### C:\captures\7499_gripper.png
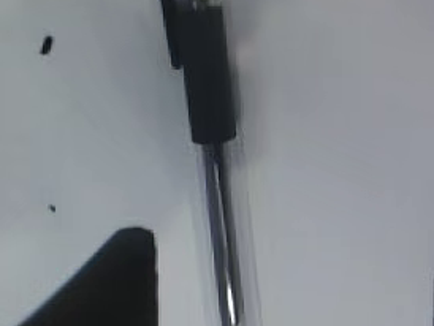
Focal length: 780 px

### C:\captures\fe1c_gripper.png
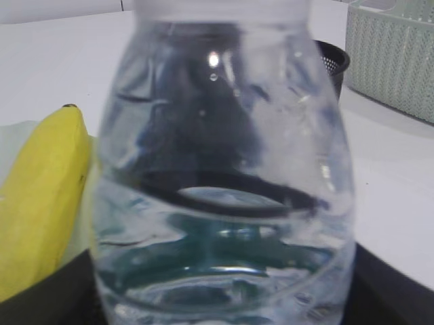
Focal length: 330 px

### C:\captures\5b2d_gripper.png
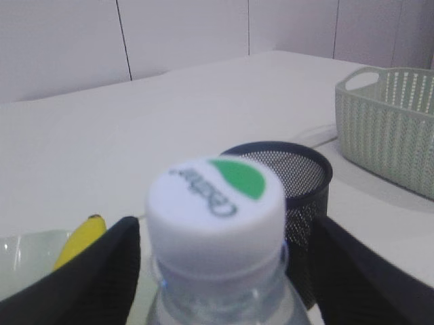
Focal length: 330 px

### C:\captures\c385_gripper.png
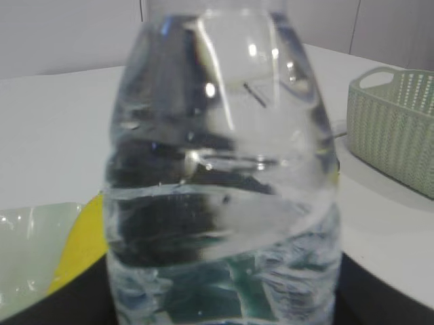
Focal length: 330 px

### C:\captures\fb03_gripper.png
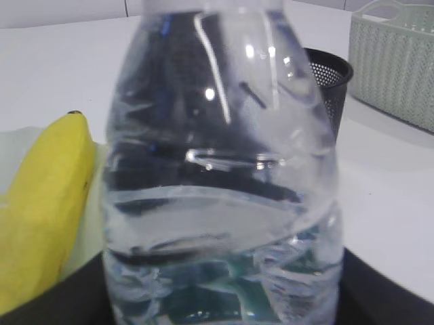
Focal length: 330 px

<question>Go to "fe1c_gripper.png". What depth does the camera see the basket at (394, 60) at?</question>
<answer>33.3 centimetres</answer>
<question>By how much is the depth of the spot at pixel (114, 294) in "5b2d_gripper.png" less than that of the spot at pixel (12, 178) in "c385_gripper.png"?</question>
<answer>30.8 centimetres</answer>
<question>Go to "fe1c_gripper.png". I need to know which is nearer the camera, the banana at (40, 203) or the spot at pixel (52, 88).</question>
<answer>the banana at (40, 203)</answer>
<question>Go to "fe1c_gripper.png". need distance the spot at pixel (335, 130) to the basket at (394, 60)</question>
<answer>9.1 centimetres</answer>
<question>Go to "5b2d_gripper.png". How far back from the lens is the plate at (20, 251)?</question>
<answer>25.6 centimetres</answer>
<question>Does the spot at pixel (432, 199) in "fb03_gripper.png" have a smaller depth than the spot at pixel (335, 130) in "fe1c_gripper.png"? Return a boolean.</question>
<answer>true</answer>
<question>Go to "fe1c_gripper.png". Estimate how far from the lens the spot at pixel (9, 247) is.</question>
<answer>15.3 centimetres</answer>
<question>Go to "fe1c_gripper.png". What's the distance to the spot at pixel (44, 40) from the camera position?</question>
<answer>60.4 centimetres</answer>
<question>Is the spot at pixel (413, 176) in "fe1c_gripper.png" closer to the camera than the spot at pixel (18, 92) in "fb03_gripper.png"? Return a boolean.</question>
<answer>true</answer>
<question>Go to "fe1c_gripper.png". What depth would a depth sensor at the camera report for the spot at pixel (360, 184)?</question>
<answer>25.6 centimetres</answer>
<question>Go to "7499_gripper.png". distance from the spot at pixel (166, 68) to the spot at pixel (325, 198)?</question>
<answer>4.7 centimetres</answer>
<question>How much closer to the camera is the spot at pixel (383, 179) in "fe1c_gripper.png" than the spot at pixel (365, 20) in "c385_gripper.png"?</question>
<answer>95.5 centimetres</answer>
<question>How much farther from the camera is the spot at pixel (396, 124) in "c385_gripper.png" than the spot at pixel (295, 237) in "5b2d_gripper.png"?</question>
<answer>14.4 centimetres</answer>
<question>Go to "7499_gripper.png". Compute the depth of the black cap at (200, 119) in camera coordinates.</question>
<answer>17.1 centimetres</answer>
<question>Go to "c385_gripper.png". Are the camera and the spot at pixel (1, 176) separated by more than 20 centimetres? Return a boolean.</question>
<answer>true</answer>
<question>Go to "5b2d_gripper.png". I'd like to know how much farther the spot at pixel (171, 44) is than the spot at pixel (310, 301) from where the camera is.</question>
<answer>68.7 centimetres</answer>
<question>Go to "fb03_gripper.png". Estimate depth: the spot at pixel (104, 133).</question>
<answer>33.7 centimetres</answer>
